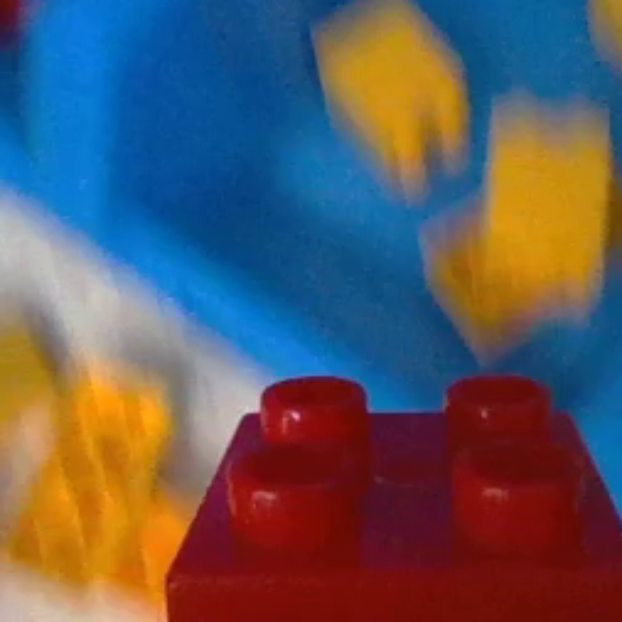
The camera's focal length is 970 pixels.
Q: A gripper starting at the camera moves straight at a fixed speed. Which of the small yellow lego near <389, 72> or the red lego near <406, 591> takes more time to reach?
A: The small yellow lego
Q: Which of the red lego near <406, 591> or the small yellow lego near <389, 72> survives longer if the picture is cropped upward from its bottom?
A: The small yellow lego
Q: After exchanging the positions of the small yellow lego near <389, 72> and the red lego near <406, 591>, would the camera see the red lego near <406, 591> as the more distant of the two?
A: Yes
Q: Turn this picture through a full turn: is the red lego near <406, 591> then on the right or left of it?
A: Right
